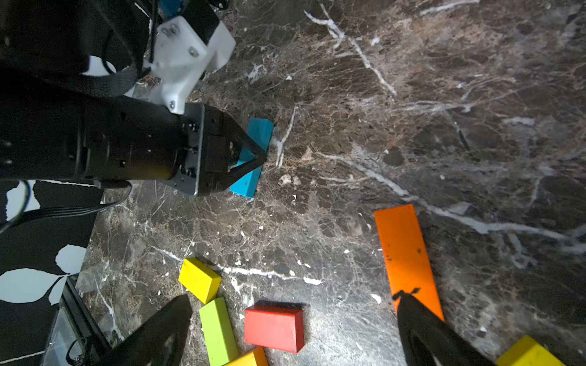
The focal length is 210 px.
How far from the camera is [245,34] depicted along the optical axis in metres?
0.317

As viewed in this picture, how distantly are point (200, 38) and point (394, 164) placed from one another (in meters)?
0.190

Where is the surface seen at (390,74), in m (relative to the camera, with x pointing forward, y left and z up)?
(0.195, -0.095, 0.100)

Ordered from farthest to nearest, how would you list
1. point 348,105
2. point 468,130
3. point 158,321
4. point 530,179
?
1. point 348,105
2. point 468,130
3. point 530,179
4. point 158,321

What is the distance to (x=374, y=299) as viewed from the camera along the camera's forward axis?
17.0cm

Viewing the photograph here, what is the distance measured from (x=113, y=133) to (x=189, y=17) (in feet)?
0.333

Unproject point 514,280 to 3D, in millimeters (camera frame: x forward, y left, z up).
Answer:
(132, -145, -55)

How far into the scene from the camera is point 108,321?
0.375 metres

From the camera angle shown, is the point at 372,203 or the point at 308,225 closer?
the point at 372,203

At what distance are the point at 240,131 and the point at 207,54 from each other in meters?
0.064

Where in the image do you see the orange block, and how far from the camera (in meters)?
[406, 253], 0.152 meters

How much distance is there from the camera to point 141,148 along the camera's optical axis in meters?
0.140

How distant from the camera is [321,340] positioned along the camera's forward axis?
185 millimetres

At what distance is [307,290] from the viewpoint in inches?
7.85

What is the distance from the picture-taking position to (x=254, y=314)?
0.207 metres

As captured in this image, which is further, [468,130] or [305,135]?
[305,135]

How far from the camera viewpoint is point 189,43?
164mm

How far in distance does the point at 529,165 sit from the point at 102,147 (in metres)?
0.274
